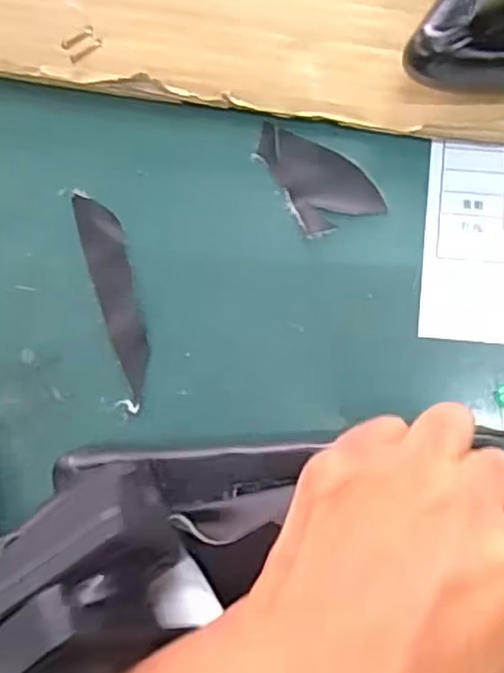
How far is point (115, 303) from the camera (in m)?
0.297
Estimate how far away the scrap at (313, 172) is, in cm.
30.5
